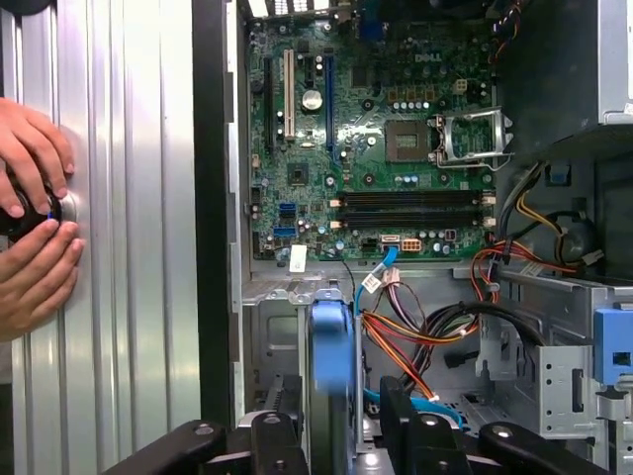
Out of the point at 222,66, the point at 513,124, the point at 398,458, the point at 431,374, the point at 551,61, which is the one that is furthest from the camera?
the point at 431,374

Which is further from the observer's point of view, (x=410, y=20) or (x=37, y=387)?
(x=37, y=387)

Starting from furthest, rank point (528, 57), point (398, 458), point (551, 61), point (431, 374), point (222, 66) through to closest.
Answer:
point (431, 374) > point (528, 57) > point (551, 61) > point (222, 66) > point (398, 458)

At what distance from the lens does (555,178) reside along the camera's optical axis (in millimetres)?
400

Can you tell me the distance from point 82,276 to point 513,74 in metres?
0.486

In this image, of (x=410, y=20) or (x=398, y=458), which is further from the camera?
(x=410, y=20)

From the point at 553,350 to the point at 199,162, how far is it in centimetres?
25.6

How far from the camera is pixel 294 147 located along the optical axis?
1.309 feet

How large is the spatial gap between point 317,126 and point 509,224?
0.222m

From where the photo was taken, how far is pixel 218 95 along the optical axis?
0.242 metres

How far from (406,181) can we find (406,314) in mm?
131

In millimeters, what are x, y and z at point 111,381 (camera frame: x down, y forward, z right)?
(153, 426, -226)

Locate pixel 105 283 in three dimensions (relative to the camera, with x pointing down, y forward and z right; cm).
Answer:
(4.5, 42.5, -23.1)

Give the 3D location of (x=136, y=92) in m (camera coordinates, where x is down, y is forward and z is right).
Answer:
(-0.162, 0.418, -0.194)

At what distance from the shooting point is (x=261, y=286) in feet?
1.113

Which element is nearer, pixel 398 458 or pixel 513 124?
pixel 398 458

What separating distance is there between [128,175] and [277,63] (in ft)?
0.653

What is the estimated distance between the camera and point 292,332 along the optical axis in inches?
16.38

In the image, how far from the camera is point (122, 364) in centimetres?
42.5

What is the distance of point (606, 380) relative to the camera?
241 mm

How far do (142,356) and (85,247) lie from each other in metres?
0.135

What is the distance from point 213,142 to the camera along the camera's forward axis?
24.2 centimetres

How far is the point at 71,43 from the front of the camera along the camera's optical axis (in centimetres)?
41.8
